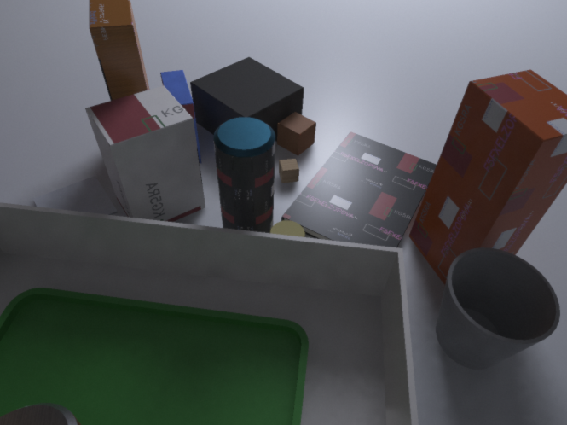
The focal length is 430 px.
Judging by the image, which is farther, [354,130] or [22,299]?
[354,130]

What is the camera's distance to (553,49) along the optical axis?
0.794 metres

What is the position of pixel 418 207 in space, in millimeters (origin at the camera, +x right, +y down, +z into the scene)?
(160, -6, 499)

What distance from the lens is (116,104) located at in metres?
0.405

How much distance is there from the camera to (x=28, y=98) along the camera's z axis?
0.613m

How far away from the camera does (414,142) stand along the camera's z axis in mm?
583

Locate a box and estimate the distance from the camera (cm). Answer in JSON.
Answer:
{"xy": [501, 166], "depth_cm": 31.6}

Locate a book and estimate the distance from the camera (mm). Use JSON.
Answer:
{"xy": [362, 194], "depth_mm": 496}

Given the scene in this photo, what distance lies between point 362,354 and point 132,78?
338 millimetres

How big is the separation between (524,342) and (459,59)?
59.5 centimetres

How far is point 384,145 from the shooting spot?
0.558 m

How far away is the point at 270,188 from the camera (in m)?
0.399

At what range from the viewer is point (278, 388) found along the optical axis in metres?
0.352

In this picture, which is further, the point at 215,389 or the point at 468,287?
the point at 468,287

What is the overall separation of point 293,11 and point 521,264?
69.2cm

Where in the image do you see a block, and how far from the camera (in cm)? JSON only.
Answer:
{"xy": [296, 133], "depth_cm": 52.9}

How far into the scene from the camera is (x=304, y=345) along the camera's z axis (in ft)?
1.202

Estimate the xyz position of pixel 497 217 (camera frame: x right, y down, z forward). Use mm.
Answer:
(171, 4, 334)

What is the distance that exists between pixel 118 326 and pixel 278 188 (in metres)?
0.228
